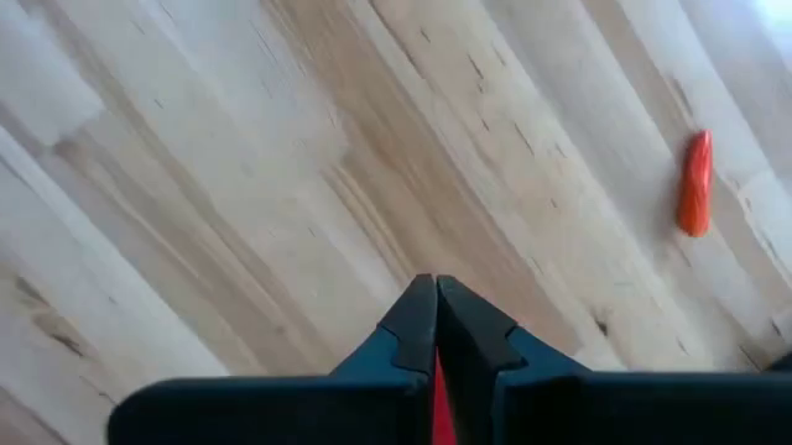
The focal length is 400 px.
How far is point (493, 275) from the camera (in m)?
0.22
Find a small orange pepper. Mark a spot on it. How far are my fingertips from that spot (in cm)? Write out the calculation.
Where the fingertips would meet: at (441, 291), depth ~ 10.9 cm
Small orange pepper: at (697, 174), depth ~ 21.8 cm
Ahead = object depth - fingertip depth = 21.8 - 10.9 = 10.9 cm
Right of the fingertips ~ 15.1 cm
Down from the fingertips ~ -4.5 cm
Straight-line distance = sqrt(ahead**2 + right**2 + down**2) = sqrt(10.9**2 + 15.1**2 + (-4.5)**2) = 19.2 cm
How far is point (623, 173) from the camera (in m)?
0.22
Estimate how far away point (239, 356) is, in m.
0.21
